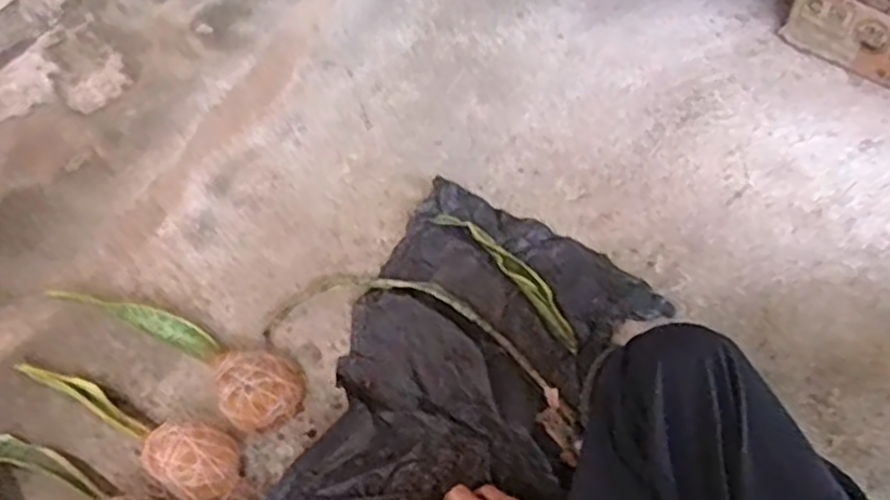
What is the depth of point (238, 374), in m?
0.724
